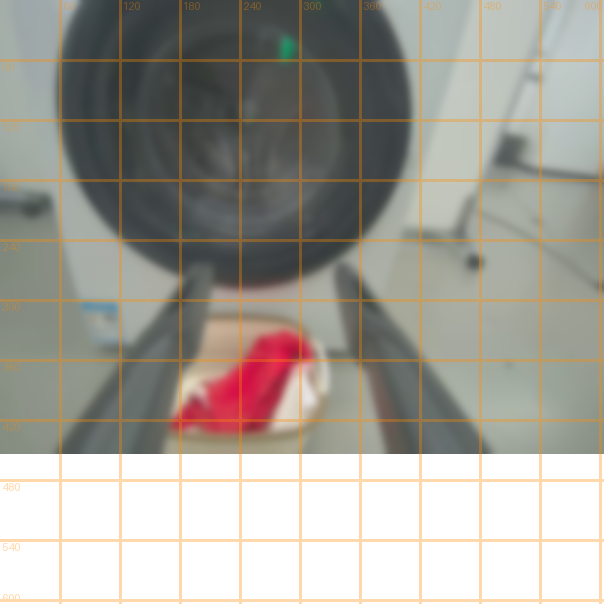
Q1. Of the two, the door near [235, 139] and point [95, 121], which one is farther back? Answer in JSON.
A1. {"answer": "door near [235, 139]"}

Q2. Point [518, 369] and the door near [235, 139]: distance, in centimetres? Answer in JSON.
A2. {"answer_cm": 79.2}

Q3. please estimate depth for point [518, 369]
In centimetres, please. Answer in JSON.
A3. {"answer_cm": 72.7}

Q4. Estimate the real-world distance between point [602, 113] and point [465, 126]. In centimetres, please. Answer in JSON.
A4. {"answer_cm": 238.8}

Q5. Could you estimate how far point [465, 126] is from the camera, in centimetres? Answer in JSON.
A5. {"answer_cm": 101.8}

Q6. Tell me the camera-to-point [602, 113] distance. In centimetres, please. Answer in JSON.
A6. {"answer_cm": 244.8}

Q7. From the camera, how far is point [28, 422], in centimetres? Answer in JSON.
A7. {"answer_cm": 45.5}

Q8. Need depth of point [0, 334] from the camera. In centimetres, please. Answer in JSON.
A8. {"answer_cm": 58.9}

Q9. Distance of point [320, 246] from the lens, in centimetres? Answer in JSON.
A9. {"answer_cm": 48.2}

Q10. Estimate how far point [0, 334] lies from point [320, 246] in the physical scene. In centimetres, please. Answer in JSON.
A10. {"answer_cm": 70.2}

